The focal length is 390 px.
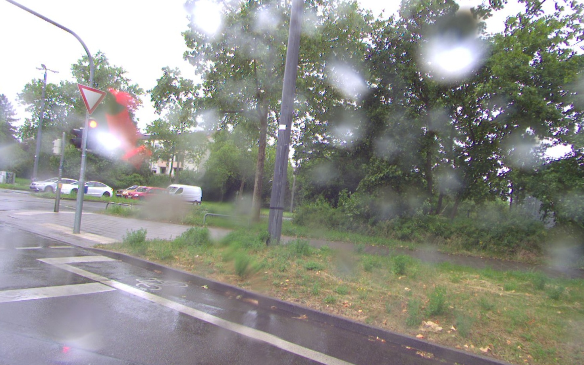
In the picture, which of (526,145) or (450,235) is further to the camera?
(526,145)

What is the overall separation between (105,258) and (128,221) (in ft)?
25.8

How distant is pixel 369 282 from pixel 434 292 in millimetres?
1141

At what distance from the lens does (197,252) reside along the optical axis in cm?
790

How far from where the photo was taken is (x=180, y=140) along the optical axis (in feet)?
161

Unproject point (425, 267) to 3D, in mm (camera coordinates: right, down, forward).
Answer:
(3000, 1836, 8692)

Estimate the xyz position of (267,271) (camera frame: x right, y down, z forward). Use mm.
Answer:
(-473, 1646, 7452)

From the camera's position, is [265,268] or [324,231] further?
[324,231]

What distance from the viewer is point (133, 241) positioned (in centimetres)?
923

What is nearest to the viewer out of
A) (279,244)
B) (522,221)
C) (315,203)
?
(279,244)

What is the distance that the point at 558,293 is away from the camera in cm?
661

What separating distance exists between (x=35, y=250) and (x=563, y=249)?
15095 mm

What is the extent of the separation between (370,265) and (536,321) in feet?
10.1

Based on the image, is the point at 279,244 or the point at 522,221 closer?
the point at 279,244

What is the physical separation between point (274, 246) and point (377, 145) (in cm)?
1045

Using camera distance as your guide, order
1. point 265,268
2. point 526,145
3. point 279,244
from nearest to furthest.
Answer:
point 265,268, point 279,244, point 526,145

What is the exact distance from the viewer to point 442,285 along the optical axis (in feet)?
23.4

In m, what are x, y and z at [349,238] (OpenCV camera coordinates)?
(2.15, 2.04, 14.64)

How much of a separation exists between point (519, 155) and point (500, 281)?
41.4ft

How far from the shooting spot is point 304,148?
110 feet

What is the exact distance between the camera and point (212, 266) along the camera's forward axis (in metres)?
7.73

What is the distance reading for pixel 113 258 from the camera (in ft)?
27.2

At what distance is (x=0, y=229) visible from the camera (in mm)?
10334
